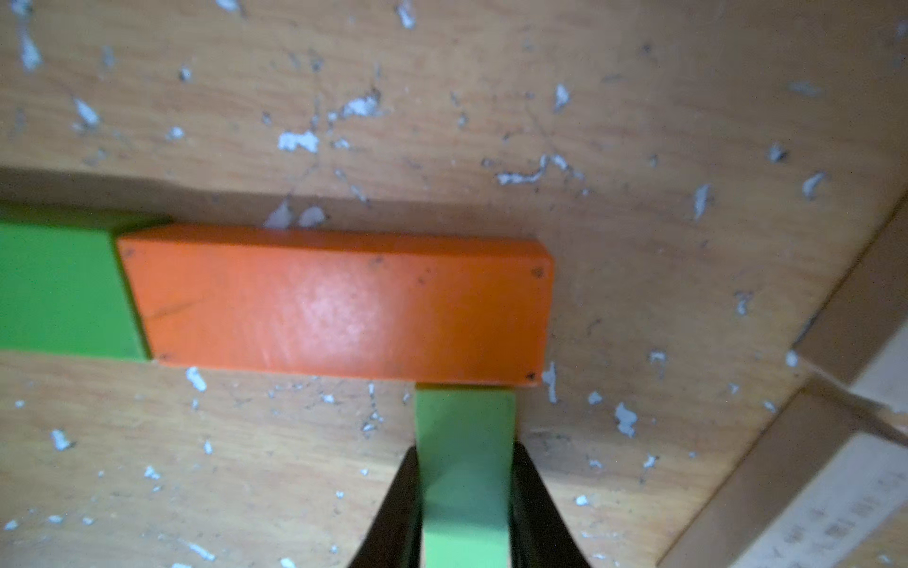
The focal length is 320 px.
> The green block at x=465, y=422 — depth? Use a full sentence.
In this image, the depth of the green block at x=465, y=422 is roughly 79 millimeters.
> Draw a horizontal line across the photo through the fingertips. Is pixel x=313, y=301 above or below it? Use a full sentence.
Pixel x=313, y=301 appears above the fingertips in the photo.
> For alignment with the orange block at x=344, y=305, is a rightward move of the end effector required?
Nope
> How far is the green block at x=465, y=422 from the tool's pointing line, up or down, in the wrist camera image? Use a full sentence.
In the end effector frame, the vertical misalignment between the approach axis and the green block at x=465, y=422 is 23 millimeters up.
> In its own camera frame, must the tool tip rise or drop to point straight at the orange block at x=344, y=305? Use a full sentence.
In the wrist camera image, pointing straight at the orange block at x=344, y=305 requires the gripper to move up.
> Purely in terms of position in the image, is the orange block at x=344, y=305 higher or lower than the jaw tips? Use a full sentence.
The orange block at x=344, y=305 is higher in the image.
